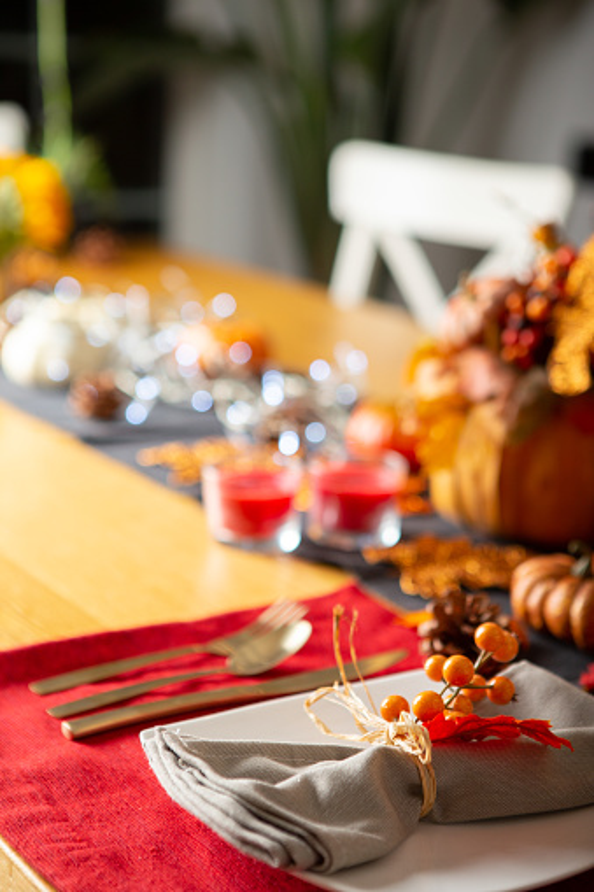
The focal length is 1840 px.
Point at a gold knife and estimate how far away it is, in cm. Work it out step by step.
Location: (223, 694)
Edges: (62, 729), (405, 656)
Size in the image = sqrt((405 - 62)^2 + (729 - 656)^2) = 351 px
Physical size: about 19.3 cm
Depth = focal length * physical size / size in the image = 1840 * 19.3 / 351 = 101.2 cm
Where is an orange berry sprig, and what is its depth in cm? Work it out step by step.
Location: (461, 679)
Edges: (386, 721), (519, 645)
Size in the image = sqrt((519 - 386)^2 + (721 - 645)^2) = 153 px
Physical size: about 7.8 cm
Depth = focal length * physical size / size in the image = 1840 * 7.8 / 153 = 93.8 cm
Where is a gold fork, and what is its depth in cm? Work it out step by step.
Location: (158, 656)
Edges: (35, 691), (305, 610)
Size in the image = sqrt((305 - 35)^2 + (691 - 610)^2) = 282 px
Physical size: about 16.9 cm
Depth = focal length * physical size / size in the image = 1840 * 16.9 / 282 = 110.3 cm
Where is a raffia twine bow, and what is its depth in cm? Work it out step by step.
Location: (374, 719)
Edges: (333, 612), (435, 796)
Size in the image = sqrt((435 - 333)^2 + (796 - 612)^2) = 210 px
Physical size: about 10.3 cm
Depth = focal length * physical size / size in the image = 1840 * 10.3 / 210 = 90.2 cm
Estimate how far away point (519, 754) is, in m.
0.92
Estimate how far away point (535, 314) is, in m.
1.31
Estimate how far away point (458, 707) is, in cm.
92.2
